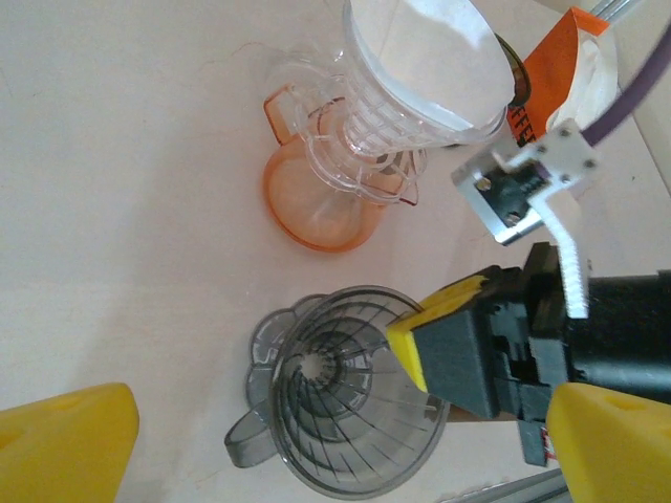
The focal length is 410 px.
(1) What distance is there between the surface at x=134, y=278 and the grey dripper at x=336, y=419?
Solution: 156 mm
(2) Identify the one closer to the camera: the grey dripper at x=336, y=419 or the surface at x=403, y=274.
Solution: the grey dripper at x=336, y=419
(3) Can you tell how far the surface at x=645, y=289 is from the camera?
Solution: 159 mm
